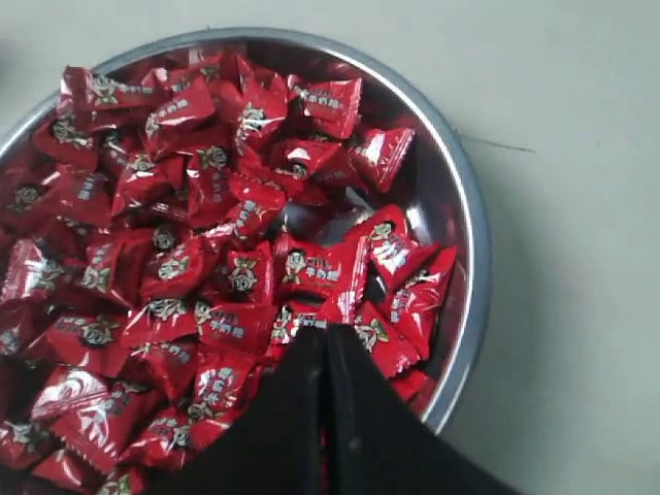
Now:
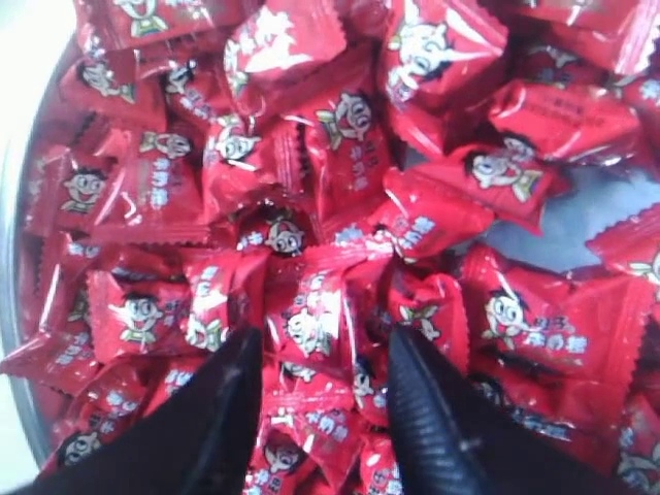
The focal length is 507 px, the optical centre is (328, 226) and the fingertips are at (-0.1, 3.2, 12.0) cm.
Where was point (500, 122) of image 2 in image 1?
[290, 156]
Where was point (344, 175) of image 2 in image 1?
[208, 190]
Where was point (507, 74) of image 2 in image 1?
[291, 136]
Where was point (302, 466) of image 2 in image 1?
[149, 395]
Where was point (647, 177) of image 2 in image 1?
[368, 205]
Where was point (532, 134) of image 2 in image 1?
[304, 160]
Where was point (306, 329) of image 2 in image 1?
[171, 269]
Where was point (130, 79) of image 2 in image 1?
[84, 130]
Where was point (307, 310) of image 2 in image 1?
[173, 258]
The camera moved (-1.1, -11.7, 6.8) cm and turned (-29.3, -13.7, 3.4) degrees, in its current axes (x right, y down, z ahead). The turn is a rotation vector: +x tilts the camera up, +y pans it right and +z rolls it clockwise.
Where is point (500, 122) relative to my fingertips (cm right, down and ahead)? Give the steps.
In image 1: (290, 156)
Lens distortion: small
Corrected for the turn = (290, 156) rotated by (29.3, 13.7, -3.4) degrees = (406, -163)
Disparity in y = -163 - 122 = -285 px
Pixels from centre = -163 - 226 = -389 px
Depth = (focal length · move down - pixels from centre · move ahead) / disparity = (507 · (-11.7) - (-389) · 6.8) / (-285) = (-5931.9 - (-2645.2)) / (-285) = -3286.7 / (-285) = 11.5 cm
Right of the camera = (x - centre x) · depth / focal length = (500 - 328) · 11.5 / 507 = 3.9 cm
Down from the camera = (y - centre y) · depth / focal length = (122 - 226) · 11.5 / 507 = -2.4 cm
From the fingertips = (right, down, depth) - fingertips = (3.9, -2.4, 11.5) - (-0.1, 3.2, 12.0) = (4.0, -5.6, -0.5) cm
Is that point where the fingertips would close? no
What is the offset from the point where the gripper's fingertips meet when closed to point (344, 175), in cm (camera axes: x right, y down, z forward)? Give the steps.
In image 1: (208, 190)
Lens distortion: small
Corrected for the turn = (208, 190) rotated by (29.3, 13.7, -3.4) degrees = (313, -97)
Disparity in y = -97 - 175 = -272 px
Pixels from centre = -97 - 226 = -323 px
Depth = (focal length · move down - pixels from centre · move ahead) / disparity = (507 · (-11.7) - (-323) · 6.8) / (-272) = (-5931.9 - (-2196.4)) / (-272) = -3735.5 / (-272) = 13.7 cm
Right of the camera = (x - centre x) · depth / focal length = (344 - 328) · 13.7 / 507 = 0.4 cm
Down from the camera = (y - centre y) · depth / focal length = (175 - 226) · 13.7 / 507 = -1.4 cm
From the fingertips = (right, down, depth) - fingertips = (0.4, -1.4, 13.7) - (-0.1, 3.2, 12.0) = (0.5, -4.6, 1.7) cm
Is that point where the fingertips would close? no
